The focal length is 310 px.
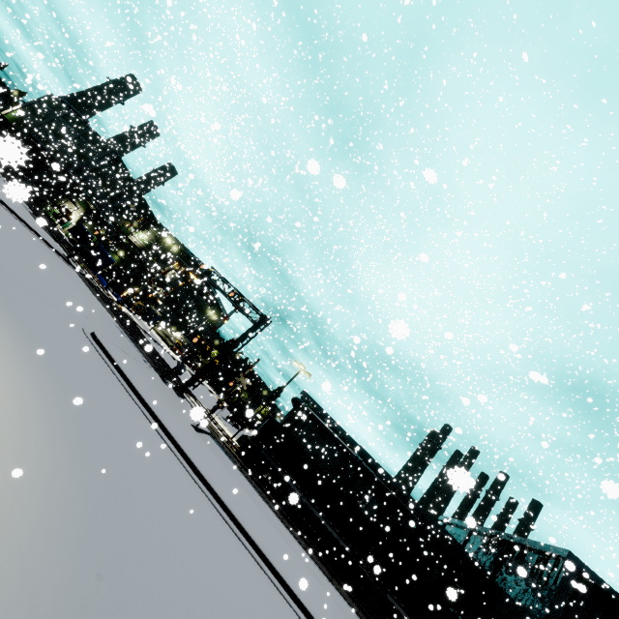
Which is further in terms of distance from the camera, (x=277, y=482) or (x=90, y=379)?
(x=277, y=482)

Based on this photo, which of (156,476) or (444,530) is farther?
(444,530)

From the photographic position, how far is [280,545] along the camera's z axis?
14133 millimetres

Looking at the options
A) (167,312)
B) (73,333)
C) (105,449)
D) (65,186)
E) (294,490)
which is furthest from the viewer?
(167,312)

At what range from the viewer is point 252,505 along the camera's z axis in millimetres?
15625

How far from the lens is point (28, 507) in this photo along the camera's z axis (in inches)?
172

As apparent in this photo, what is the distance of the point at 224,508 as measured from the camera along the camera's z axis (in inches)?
457

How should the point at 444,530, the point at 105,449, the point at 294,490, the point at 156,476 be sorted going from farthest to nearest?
the point at 444,530 → the point at 294,490 → the point at 156,476 → the point at 105,449

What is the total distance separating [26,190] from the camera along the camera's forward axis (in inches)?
112

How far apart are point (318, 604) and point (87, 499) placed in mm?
11305

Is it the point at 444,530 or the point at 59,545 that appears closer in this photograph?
the point at 59,545

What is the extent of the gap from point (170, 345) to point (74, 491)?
6027 cm

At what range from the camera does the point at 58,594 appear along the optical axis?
3793 mm

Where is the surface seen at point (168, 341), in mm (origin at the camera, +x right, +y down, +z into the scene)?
(-27509, 6334, 60500)

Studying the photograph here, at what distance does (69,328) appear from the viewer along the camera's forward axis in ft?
42.6

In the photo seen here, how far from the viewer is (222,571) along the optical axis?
26.3ft

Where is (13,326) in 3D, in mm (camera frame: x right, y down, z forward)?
(-8156, 466, 8516)

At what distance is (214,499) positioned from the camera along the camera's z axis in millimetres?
11688

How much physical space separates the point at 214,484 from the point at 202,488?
104cm

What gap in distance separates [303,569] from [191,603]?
35.8 feet

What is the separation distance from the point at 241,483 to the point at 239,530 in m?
8.12

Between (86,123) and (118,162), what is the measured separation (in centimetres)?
1270

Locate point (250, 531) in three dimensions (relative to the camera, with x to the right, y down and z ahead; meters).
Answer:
(-2.21, 8.26, 11.52)
